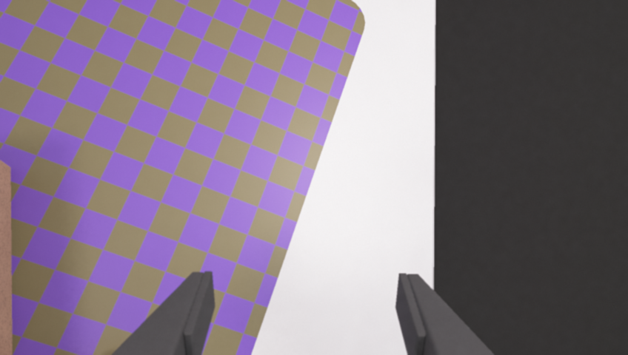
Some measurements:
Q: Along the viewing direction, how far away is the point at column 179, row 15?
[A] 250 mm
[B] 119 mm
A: A
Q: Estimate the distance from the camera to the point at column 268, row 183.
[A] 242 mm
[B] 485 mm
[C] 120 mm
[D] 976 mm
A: A
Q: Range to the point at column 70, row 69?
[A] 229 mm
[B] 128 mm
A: A
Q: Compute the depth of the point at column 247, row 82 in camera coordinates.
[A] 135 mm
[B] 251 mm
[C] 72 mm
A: B
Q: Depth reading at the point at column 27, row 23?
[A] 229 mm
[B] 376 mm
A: A
